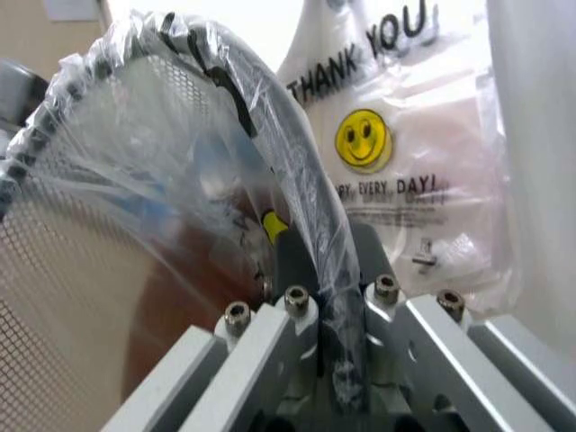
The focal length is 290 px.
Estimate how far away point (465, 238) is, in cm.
31.7
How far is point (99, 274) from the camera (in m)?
0.190
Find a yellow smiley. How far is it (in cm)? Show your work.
Position in the image: (363, 135)
Edge pixels: (346, 116), (381, 167)
Apparent size = sqrt((381 - 346)^2 + (167 - 116)^2) = 62 px
Actual size: about 8.3 cm
Distance from the camera = focal length * actual size / apparent size = 290 * 8.3 / 62 = 38.8 cm
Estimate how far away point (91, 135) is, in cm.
16.1
